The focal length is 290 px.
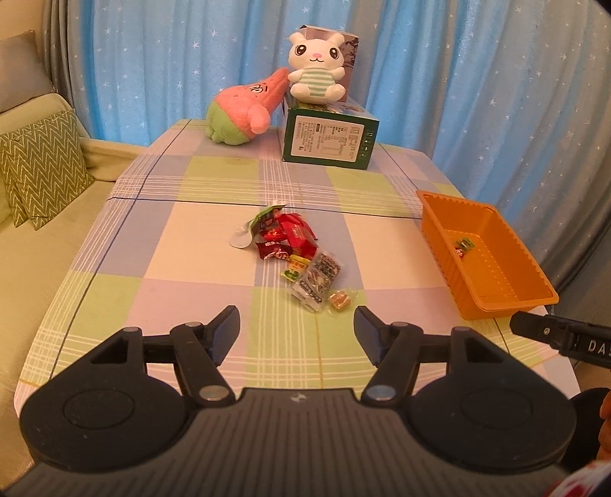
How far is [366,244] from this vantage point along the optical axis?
1.498 ft

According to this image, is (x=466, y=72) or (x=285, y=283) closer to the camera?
(x=285, y=283)

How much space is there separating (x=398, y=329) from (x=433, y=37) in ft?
3.12

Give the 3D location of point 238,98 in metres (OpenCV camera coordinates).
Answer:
(-0.139, -0.337, 0.601)

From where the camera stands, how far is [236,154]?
2.044 feet

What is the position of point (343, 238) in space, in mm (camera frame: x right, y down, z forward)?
(74, -6, 461)

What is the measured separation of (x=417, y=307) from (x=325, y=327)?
14.3 cm

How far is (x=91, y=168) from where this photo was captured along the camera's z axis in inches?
40.43

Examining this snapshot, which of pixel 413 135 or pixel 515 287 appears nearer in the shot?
pixel 515 287

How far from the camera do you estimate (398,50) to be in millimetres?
740

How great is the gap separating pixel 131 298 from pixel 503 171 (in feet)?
3.95

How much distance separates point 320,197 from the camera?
1.754ft

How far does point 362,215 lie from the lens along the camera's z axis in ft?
1.70

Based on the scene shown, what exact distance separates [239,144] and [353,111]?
0.934 ft

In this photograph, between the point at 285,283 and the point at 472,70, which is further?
the point at 472,70

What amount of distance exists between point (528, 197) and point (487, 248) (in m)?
0.73

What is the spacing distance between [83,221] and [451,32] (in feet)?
4.59

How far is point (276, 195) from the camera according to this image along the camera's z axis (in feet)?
1.70

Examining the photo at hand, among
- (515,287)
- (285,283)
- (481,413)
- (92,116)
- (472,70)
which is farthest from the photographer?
(92,116)

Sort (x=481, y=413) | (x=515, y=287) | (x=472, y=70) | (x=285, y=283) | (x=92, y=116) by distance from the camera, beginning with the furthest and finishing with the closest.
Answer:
1. (x=92, y=116)
2. (x=472, y=70)
3. (x=515, y=287)
4. (x=285, y=283)
5. (x=481, y=413)

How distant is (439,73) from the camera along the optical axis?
27.19 inches

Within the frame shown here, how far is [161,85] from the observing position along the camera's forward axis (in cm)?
93.1

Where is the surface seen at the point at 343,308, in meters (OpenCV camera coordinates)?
(0.058, 0.084, 0.351)
